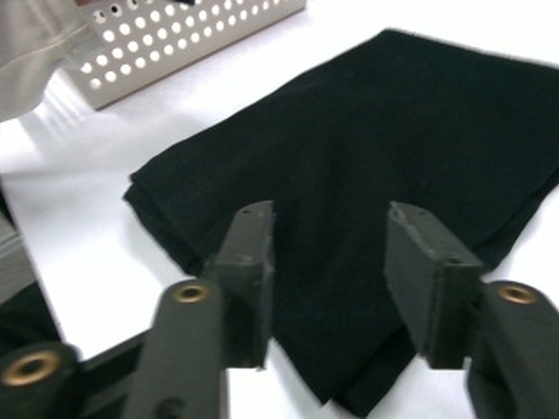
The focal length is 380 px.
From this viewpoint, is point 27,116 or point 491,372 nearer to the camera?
point 491,372

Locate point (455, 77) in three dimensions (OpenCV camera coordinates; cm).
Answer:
(12.7, -9.5, 26.6)

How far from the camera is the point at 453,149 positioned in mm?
220

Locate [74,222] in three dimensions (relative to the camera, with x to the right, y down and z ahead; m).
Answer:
(-0.134, 0.009, 0.254)

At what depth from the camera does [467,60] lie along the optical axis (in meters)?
0.274

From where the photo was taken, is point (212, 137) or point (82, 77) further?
point (82, 77)

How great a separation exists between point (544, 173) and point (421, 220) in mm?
148

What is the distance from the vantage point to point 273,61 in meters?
0.360

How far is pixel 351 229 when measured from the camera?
0.194m

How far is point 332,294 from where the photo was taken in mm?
173

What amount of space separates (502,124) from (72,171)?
304mm

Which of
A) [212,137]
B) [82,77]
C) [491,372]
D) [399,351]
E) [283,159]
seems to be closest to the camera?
[491,372]

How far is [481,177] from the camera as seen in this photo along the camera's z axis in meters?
0.201

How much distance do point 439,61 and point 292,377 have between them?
251mm

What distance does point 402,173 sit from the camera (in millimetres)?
213

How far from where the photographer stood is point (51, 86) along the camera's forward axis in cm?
41.7

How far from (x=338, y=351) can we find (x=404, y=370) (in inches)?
1.07

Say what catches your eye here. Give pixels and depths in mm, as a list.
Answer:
- basket [191, 34]: 373 mm
- cloth [416, 131]: 236 mm
